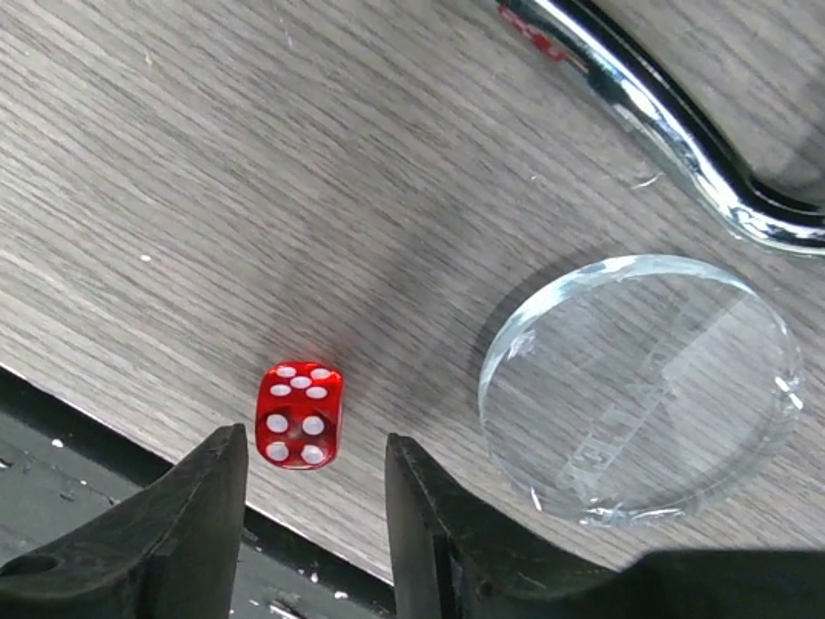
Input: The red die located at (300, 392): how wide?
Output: 1.7 cm
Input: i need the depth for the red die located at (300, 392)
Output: 13.9 cm
